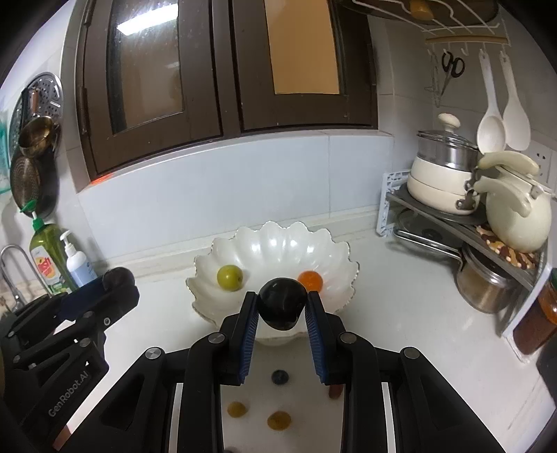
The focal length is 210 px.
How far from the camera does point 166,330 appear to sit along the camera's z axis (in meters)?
0.32

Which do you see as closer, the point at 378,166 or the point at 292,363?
the point at 292,363

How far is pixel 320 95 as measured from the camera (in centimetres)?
41.6

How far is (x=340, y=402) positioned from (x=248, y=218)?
0.39m

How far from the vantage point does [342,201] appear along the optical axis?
50.2cm

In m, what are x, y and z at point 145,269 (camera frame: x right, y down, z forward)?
(-0.332, 0.072, 0.443)

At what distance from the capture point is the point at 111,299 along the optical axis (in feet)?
0.33

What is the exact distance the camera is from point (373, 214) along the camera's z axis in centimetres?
52.7

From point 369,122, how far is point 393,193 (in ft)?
0.70

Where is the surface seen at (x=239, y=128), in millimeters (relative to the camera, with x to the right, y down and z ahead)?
(-93, -242, 420)

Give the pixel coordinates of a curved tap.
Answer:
(17, 298)

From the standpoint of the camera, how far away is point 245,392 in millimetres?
229

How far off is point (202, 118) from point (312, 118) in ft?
0.83

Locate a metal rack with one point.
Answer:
[473,234]

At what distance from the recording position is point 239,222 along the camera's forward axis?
465mm

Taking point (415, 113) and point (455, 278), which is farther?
point (415, 113)

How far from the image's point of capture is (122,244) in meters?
0.41

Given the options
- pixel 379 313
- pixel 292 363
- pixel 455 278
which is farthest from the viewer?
pixel 455 278

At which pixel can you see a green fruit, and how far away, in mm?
[229, 276], 367 mm

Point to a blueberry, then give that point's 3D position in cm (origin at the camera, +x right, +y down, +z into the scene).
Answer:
(280, 377), at (-0.2, 17.8, 23.5)

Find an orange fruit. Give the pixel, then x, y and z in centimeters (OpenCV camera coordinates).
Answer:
[310, 281], at (4.8, 6.9, 34.9)

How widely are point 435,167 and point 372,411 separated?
1.354ft
